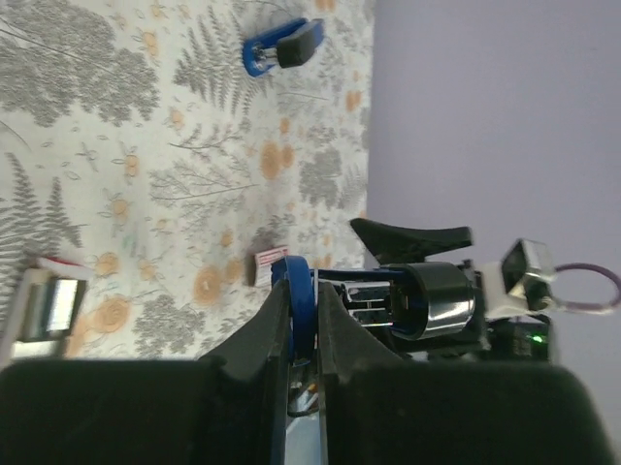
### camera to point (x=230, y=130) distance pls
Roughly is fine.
15 inches

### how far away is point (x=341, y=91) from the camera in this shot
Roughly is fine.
25 inches

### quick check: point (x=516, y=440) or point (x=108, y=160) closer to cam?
point (x=516, y=440)

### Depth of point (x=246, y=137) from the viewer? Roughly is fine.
16 inches

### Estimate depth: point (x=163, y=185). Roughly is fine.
12 inches

